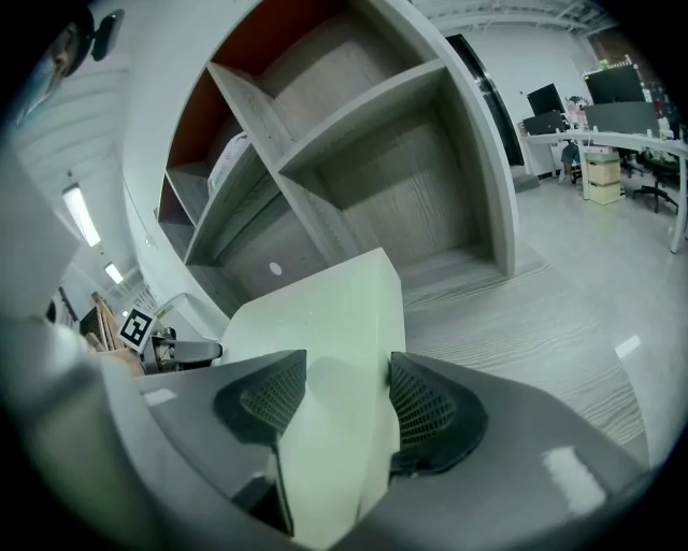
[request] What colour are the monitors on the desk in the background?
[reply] Black
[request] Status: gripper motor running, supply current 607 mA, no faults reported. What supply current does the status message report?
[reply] 607 mA
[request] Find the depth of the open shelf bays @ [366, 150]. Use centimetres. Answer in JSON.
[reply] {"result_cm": 25.7}
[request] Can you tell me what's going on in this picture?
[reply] A gripper holds a pale green, box-like object in front of an open shelving unit, with an office area of desks and monitors in the background.
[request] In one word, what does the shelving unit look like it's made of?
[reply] Wood
